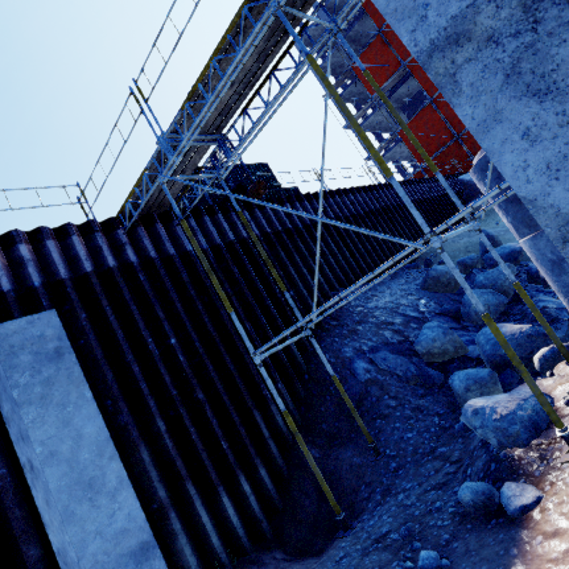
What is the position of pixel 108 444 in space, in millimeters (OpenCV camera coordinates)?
(-1697, 1529, 4346)

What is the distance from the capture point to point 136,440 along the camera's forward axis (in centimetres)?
808

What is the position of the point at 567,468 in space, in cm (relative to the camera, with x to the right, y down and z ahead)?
(301, 193, 455)

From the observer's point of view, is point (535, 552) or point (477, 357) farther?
point (477, 357)

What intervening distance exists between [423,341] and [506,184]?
599cm

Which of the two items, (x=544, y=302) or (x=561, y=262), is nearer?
(x=561, y=262)

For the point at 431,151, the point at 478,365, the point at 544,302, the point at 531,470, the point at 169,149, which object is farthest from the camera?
the point at 431,151

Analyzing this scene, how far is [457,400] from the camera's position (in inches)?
336

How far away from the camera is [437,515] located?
5.73 meters

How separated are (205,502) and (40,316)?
5523 millimetres

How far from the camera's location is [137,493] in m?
7.83

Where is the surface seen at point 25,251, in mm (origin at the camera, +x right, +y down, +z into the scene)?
(-5014, -682, 8420)

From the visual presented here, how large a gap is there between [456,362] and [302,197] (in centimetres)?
782

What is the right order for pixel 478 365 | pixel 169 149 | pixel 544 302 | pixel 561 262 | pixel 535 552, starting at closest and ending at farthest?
pixel 535 552 → pixel 561 262 → pixel 169 149 → pixel 478 365 → pixel 544 302

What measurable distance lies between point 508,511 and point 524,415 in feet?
4.39

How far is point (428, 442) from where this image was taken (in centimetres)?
787

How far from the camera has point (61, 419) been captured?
4.21 meters

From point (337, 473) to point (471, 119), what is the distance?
903 cm

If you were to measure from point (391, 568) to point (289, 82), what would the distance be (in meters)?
7.54

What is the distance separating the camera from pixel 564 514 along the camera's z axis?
4.09 m

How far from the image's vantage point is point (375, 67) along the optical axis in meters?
36.5

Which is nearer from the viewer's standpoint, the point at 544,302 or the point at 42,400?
the point at 42,400

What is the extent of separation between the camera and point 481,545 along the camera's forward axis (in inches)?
182
